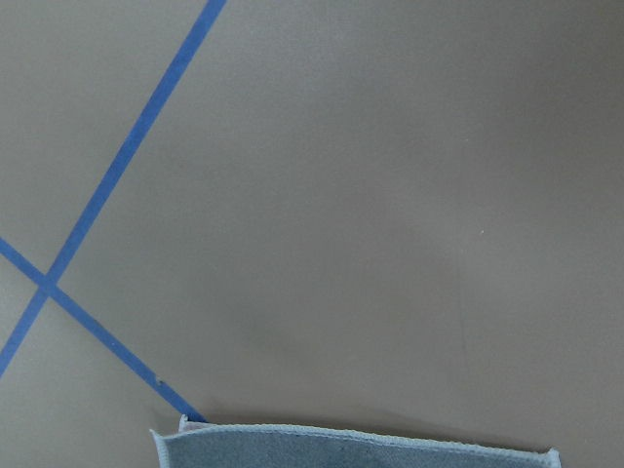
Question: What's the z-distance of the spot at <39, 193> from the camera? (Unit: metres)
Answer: The depth is 0.309 metres.

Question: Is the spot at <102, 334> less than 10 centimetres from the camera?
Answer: no

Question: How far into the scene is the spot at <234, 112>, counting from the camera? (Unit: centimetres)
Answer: Somewhere near 27.1 centimetres.

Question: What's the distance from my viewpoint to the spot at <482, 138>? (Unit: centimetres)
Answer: 24.2 centimetres.

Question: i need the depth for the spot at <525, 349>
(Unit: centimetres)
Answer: It's roughly 25.1 centimetres from the lens.

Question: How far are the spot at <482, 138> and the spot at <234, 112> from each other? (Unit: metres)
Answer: 0.143 metres

